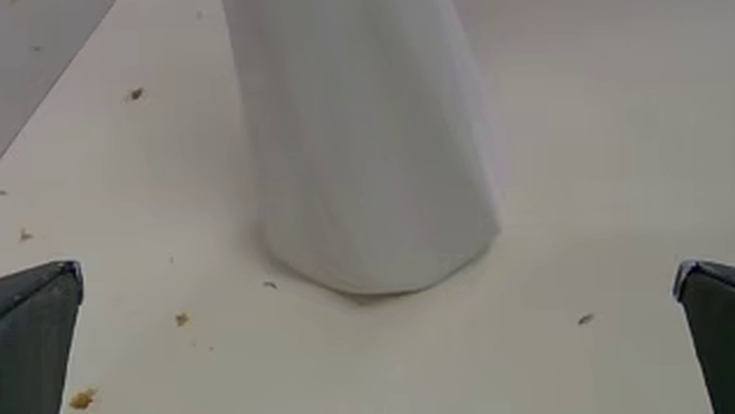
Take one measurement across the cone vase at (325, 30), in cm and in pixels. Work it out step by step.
Real size ≈ 5.8 cm
Edges: (233, 47), (453, 8)
Size in pixels = sqrt((453 - 233)^2 + (47 - 8)^2) = 223 px
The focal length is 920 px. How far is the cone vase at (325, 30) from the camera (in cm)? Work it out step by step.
Distance from the camera = focal length * real size / size in pixels = 920 * 5.8 / 223 = 23.9 cm
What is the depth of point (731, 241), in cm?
25.5
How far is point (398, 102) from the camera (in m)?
0.235
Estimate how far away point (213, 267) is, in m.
0.308
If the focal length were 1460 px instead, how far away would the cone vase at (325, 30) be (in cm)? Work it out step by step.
Distance from the camera = focal length * real size / size in pixels = 1460 * 5.8 / 223 = 38.0 cm
